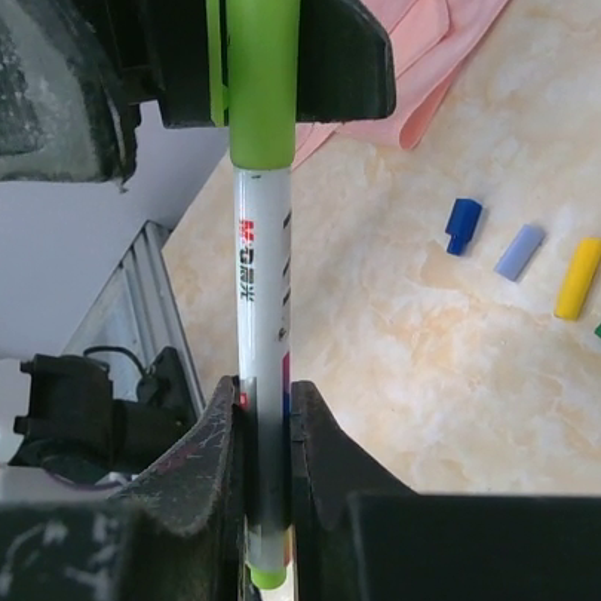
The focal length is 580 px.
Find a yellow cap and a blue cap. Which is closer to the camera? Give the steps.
Yellow cap: at (582, 278), depth ~ 28.5 cm
Blue cap: at (463, 226), depth ~ 34.6 cm
Compare the depths: 28.5 < 34.6
Closer to the camera: yellow cap
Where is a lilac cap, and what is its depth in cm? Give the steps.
Position in the image: (520, 251)
Edge pixels: (504, 276), (538, 225)
Apparent size = sqrt((538 - 504)**2 + (276 - 225)**2) = 61 px
Physical size ~ 3.2 cm
Distance = focal length * physical size / apparent size = 580 * 3.2 / 61 = 30.4 cm
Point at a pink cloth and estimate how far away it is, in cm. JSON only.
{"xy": [441, 9], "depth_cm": 42.1}
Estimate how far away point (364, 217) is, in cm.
43.1
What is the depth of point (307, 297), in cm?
45.6
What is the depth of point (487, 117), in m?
0.368
